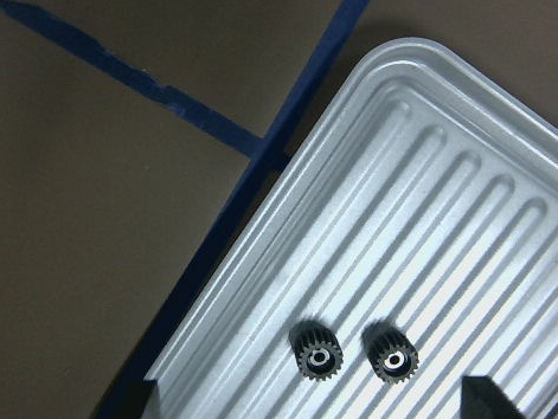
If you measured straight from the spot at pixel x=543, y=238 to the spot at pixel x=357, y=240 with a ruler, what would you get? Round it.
9 centimeters.
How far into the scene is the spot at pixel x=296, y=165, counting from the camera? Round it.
24 centimeters.
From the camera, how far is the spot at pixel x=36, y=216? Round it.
24 centimeters.
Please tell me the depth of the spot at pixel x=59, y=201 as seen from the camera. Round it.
24 centimeters.
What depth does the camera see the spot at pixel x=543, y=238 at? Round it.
26 centimeters.
